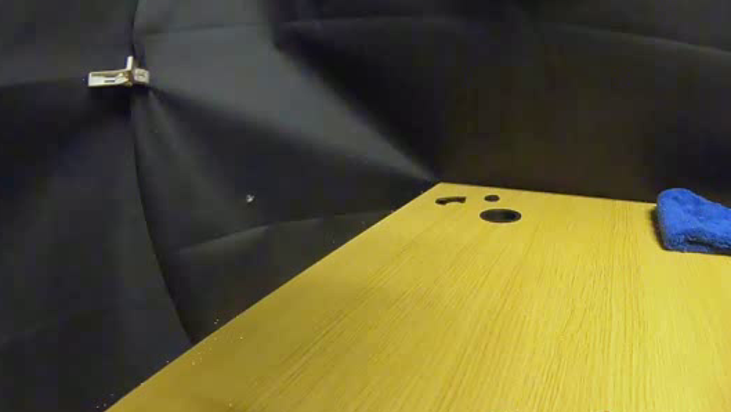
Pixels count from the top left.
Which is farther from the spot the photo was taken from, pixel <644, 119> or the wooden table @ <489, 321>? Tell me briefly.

Pixel <644, 119>, by depth.

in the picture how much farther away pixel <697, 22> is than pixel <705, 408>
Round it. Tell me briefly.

By about 22cm.

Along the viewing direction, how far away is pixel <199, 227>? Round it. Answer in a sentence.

I'd say 70cm.

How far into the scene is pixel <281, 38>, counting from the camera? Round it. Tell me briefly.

Close to 67cm.

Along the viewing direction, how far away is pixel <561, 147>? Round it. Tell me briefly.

Estimated at 58cm.

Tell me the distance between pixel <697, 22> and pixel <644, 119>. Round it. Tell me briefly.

Roughly 17cm in a straight line.

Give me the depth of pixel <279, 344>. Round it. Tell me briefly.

Somewhere near 31cm.

